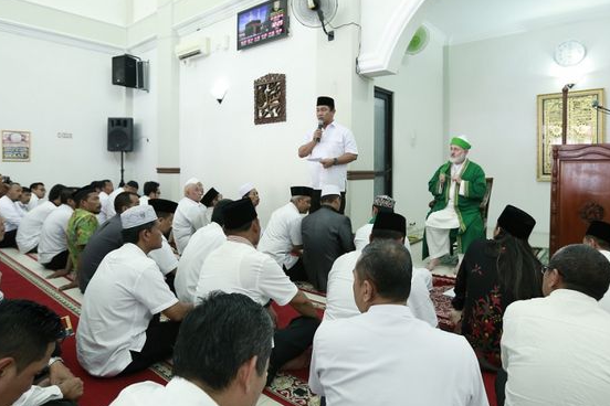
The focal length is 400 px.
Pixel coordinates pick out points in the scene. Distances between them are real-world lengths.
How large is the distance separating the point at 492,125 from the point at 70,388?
6.61 metres

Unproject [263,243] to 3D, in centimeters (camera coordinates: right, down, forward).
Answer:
(-36, 35, 361)

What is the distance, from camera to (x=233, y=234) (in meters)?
2.22

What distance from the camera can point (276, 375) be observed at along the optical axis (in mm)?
2202

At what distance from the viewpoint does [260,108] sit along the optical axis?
5071 millimetres

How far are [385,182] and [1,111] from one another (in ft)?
19.2

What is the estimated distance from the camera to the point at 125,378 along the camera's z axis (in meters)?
2.18

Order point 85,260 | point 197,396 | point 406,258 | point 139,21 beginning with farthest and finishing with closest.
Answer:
point 139,21, point 85,260, point 406,258, point 197,396

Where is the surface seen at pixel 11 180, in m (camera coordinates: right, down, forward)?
(-4.39, -0.36, 6.29)

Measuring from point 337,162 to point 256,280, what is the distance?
2.01 metres

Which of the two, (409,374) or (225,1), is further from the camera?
(225,1)

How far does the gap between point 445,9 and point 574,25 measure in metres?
1.91

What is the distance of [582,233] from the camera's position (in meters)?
3.52

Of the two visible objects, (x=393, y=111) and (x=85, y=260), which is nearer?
(x=85, y=260)

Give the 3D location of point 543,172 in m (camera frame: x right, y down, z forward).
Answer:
(3.69, -0.48, 5.97)

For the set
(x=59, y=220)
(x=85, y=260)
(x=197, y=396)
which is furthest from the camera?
(x=59, y=220)

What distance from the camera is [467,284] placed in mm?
2006

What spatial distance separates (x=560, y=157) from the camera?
3634 millimetres

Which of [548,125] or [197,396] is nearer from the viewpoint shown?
[197,396]

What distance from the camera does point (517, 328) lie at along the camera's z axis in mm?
1229

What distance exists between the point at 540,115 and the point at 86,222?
6.19 meters

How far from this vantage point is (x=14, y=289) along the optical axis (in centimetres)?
372

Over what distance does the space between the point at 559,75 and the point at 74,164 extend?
7.95m
